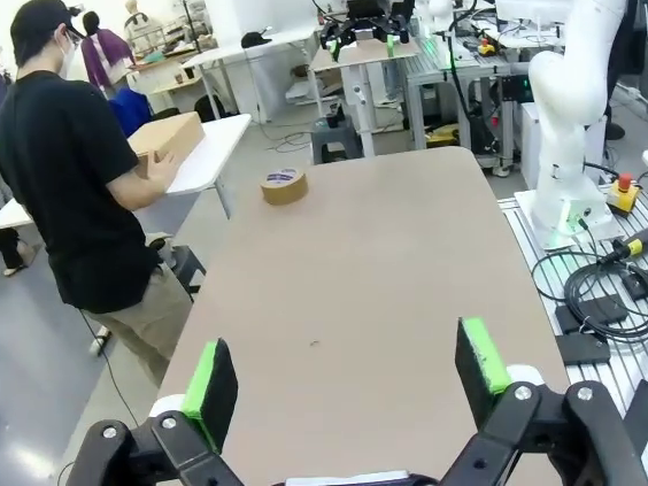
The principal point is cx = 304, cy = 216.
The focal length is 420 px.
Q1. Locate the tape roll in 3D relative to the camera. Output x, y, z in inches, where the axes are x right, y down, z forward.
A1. (-1.5, -2.5, 36.7)

